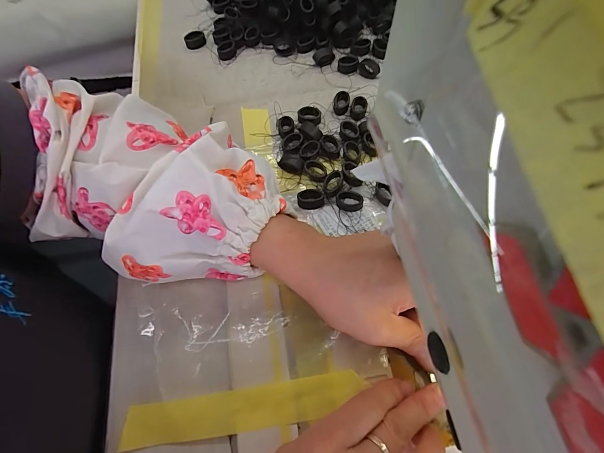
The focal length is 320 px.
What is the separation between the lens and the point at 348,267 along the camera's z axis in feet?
0.590

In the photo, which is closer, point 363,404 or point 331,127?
point 363,404

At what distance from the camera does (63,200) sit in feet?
0.664

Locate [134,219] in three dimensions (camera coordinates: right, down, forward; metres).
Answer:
(-0.094, -0.004, 0.182)

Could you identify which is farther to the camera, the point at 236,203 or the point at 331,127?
the point at 331,127

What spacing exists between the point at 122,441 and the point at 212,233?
141mm

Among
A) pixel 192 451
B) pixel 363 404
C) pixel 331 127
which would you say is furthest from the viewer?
pixel 331 127

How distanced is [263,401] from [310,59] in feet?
1.032

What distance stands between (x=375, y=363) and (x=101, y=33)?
2.116 ft

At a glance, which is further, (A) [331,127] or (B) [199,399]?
(A) [331,127]

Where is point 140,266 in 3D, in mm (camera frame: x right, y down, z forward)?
(-98, 24, 197)

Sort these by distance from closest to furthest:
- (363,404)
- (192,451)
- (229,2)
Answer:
(363,404)
(192,451)
(229,2)

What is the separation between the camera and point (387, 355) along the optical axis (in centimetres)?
21.2

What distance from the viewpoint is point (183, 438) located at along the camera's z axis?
0.198m

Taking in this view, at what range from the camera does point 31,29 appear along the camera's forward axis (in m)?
0.566

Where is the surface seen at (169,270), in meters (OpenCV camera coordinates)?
(-0.081, 0.027, 0.198)

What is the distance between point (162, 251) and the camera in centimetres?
19.4

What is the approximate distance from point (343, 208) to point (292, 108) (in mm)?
110

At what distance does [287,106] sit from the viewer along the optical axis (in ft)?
0.966

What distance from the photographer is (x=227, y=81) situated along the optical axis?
31.8 centimetres

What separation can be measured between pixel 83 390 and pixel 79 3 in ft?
1.947

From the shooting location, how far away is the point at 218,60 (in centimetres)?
33.1

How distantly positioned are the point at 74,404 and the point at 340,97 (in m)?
0.298
